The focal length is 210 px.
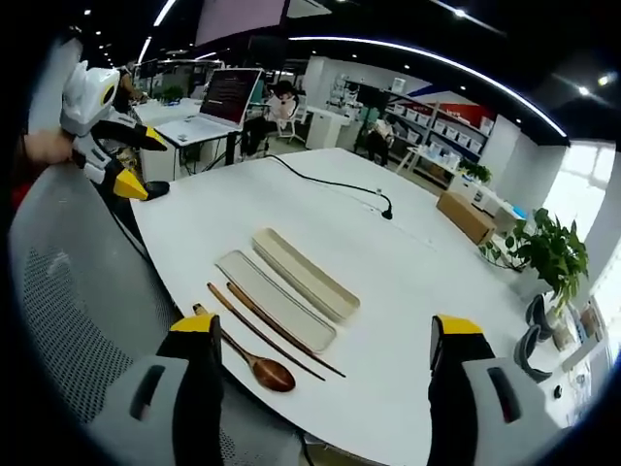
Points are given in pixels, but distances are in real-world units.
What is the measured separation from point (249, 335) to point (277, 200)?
15.31 inches

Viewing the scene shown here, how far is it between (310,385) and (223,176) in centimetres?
62.0

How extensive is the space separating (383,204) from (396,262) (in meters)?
0.31

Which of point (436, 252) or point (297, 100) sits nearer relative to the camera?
point (436, 252)

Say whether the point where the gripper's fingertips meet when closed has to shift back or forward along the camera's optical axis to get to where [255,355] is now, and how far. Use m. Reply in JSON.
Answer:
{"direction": "forward", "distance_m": 0.102}

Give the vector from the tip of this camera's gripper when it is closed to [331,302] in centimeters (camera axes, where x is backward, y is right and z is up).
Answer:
(-19.2, 0.6, -6.8)

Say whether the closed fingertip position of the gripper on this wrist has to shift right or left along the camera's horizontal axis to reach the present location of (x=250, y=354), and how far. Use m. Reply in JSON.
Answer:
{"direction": "left", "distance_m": 0.106}

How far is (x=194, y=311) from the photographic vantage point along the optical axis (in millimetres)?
248

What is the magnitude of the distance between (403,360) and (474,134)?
228.40 inches

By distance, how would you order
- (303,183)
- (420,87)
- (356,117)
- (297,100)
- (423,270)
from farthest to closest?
(420,87), (356,117), (297,100), (303,183), (423,270)

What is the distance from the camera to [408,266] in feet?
1.55

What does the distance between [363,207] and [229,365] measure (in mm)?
585

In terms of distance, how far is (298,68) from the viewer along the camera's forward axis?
16.734 ft

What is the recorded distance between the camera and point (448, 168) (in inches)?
104.54

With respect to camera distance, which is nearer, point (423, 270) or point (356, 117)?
point (423, 270)

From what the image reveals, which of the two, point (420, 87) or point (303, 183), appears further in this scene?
point (420, 87)

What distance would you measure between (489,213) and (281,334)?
461.2 cm

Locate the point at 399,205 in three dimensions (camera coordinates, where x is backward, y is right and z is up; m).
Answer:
(-0.768, 0.309, 0.086)

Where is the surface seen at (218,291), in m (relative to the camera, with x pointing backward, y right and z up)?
(-0.291, -0.165, -0.104)

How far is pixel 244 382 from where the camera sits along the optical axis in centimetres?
19.3

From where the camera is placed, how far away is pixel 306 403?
0.624ft

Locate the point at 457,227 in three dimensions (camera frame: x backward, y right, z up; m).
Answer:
(-0.778, 0.614, -0.002)

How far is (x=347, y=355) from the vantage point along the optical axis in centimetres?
26.3

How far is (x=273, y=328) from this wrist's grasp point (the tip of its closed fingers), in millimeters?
191

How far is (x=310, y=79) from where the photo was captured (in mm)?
5219

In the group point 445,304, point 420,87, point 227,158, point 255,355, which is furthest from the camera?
point 420,87

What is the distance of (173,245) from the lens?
1.091ft
